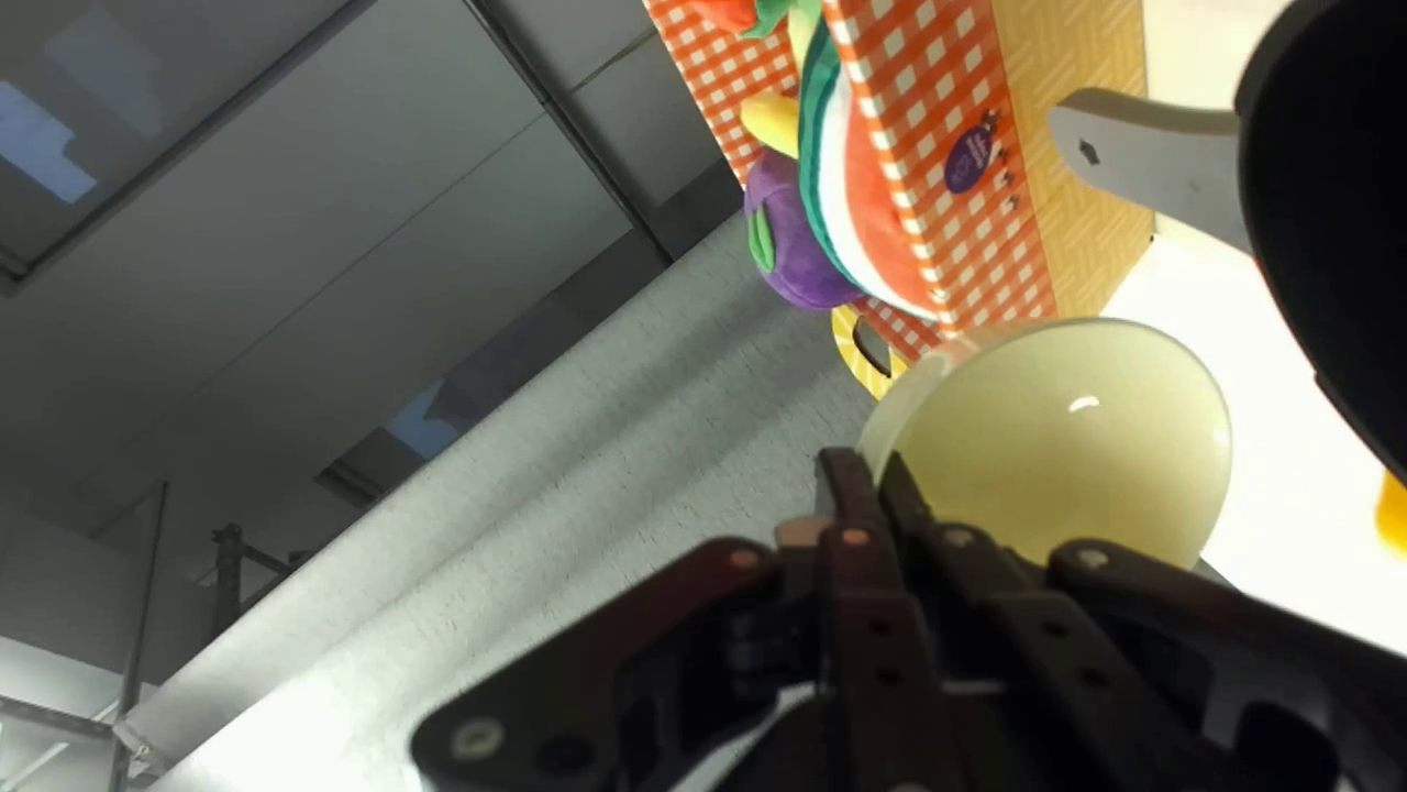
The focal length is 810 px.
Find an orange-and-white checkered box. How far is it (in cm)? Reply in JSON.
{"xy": [989, 246], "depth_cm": 25.9}
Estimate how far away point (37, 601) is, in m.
1.938
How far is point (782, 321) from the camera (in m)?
1.466
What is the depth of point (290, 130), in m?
2.200
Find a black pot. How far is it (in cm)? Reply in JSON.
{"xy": [1348, 208], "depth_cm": 13.9}
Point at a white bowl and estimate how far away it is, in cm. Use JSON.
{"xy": [1076, 440], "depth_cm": 17.9}
